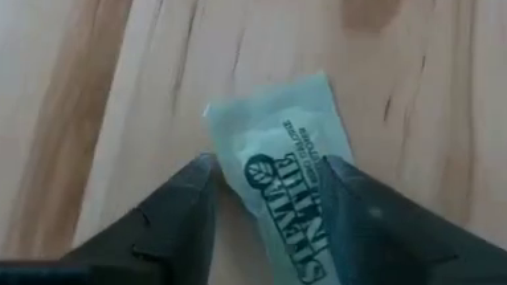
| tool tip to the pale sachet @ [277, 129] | 1.8cm |
